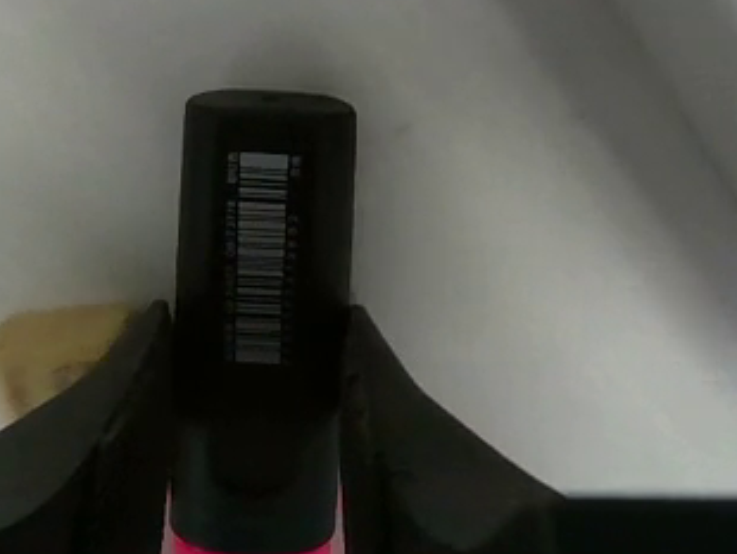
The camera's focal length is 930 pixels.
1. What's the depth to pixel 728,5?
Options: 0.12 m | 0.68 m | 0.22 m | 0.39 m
0.12 m
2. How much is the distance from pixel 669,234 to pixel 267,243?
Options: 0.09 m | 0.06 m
0.06 m
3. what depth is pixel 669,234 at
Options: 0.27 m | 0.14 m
0.14 m
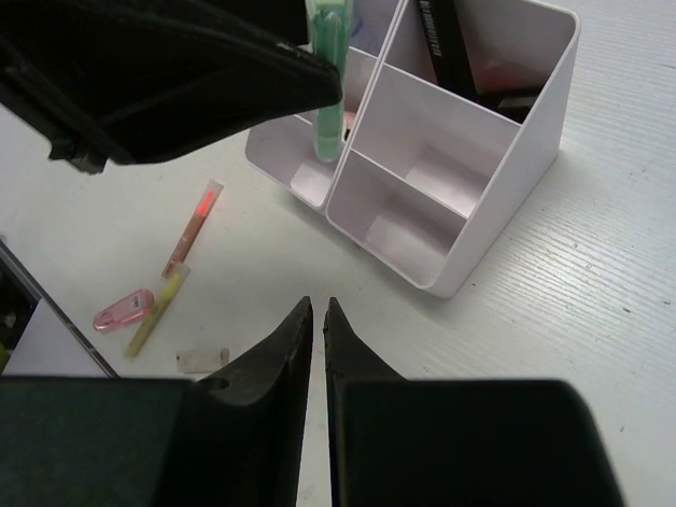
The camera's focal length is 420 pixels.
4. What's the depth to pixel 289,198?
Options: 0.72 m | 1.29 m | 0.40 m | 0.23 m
0.40 m
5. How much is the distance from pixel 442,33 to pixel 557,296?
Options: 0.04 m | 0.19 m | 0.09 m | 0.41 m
0.19 m
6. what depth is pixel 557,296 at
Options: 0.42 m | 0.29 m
0.29 m
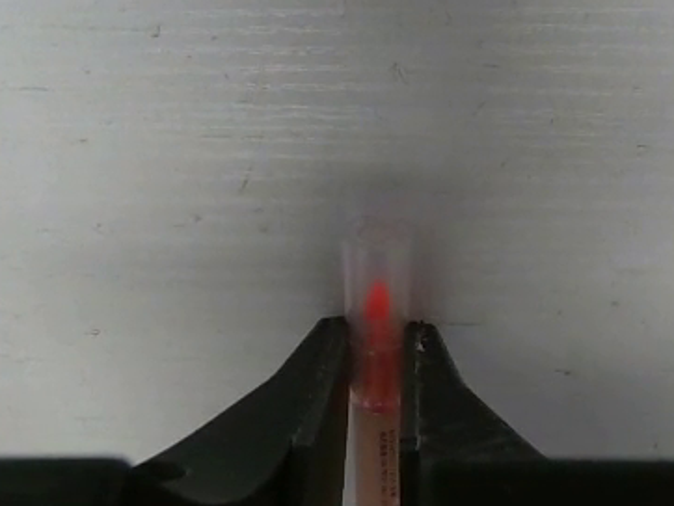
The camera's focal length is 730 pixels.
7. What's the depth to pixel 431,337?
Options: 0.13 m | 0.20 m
0.13 m
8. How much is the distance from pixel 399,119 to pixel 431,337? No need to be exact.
0.04 m
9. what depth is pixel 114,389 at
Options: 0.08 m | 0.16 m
0.16 m
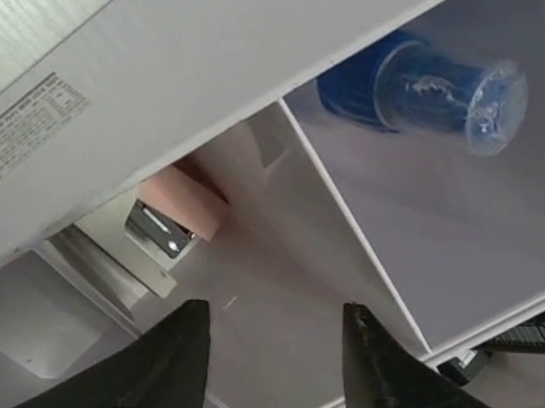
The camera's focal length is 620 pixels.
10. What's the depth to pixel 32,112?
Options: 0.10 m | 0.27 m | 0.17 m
0.17 m
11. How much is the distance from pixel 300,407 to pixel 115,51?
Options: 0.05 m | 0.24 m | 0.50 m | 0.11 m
0.11 m
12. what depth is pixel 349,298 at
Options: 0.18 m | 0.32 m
0.18 m
